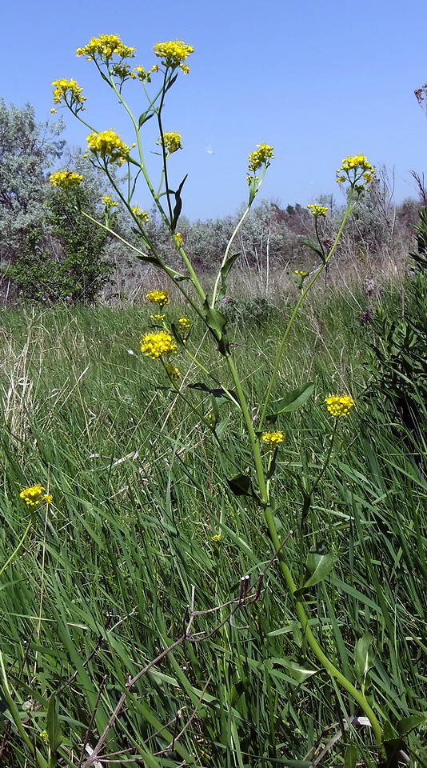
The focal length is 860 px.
i need the depth for the green leaf seen at (53, 724)
Options: 0.324 metres | 0.654 metres | 0.161 metres | 0.080 metres
0.654 metres
If I drew a straight line from the yellow flower cluster seen at (105, 48) to the green leaf seen at (53, 724), how long would it be?
Options: 0.605 metres | 1.814 metres | 0.349 metres | 1.047 metres
0.605 metres
What's the camera depth reading for the green stem seen at (297, 309)?
Options: 1.643 metres | 3.472 metres | 0.368 metres | 0.777 metres
0.777 metres
What's your best estimate of how long the yellow flower cluster seen at (105, 48) is?
Options: 0.029 metres | 0.015 metres | 0.055 metres | 0.008 metres
0.055 metres
